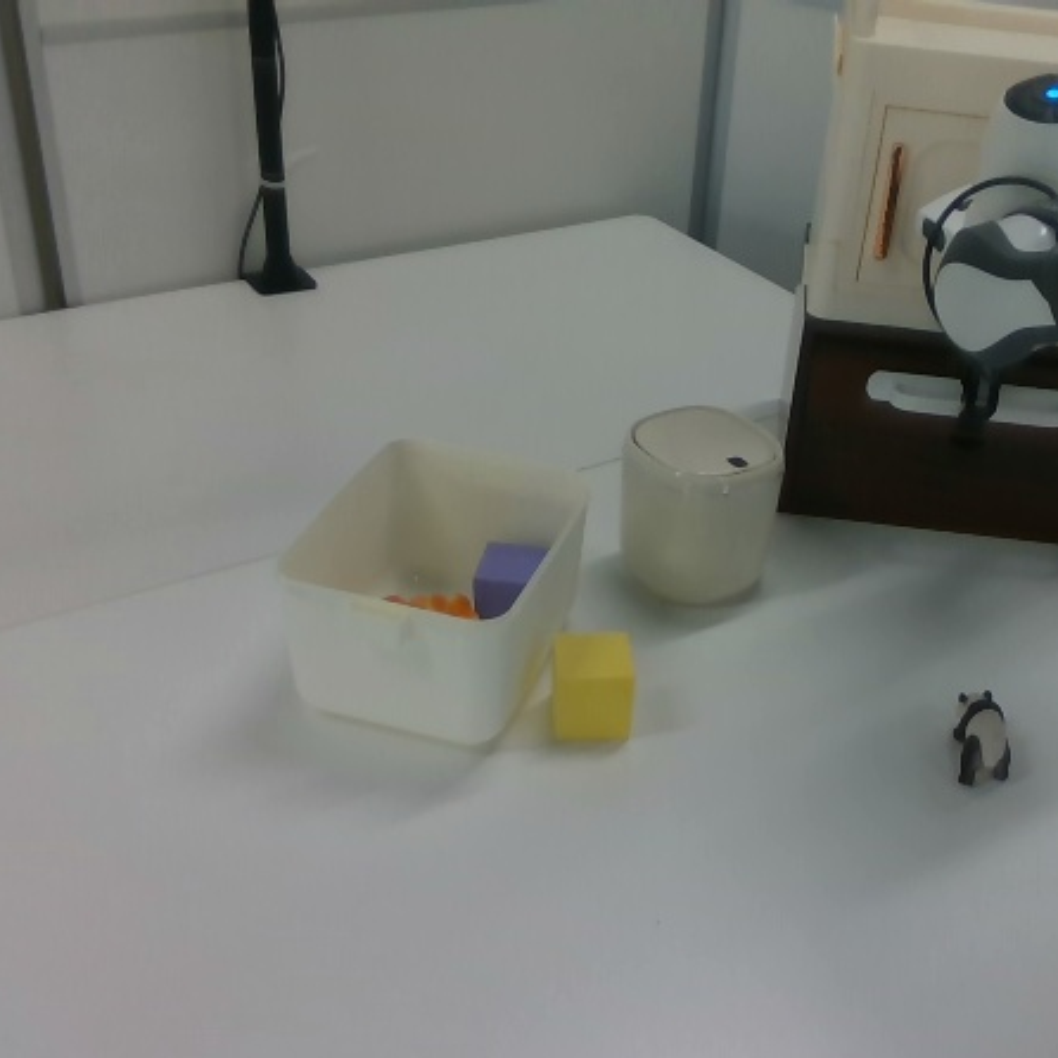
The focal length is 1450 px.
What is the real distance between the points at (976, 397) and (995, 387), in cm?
5.2
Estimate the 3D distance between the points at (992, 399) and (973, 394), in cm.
1.6
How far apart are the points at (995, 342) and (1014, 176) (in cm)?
13.7
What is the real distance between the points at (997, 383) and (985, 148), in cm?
25.1
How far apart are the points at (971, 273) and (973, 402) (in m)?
0.24
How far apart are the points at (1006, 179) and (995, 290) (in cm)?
12.4
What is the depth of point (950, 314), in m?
1.02
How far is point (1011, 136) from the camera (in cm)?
103.2
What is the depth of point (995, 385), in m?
1.26
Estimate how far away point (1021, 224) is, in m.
1.00
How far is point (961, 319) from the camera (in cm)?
101.4
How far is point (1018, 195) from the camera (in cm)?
106.0
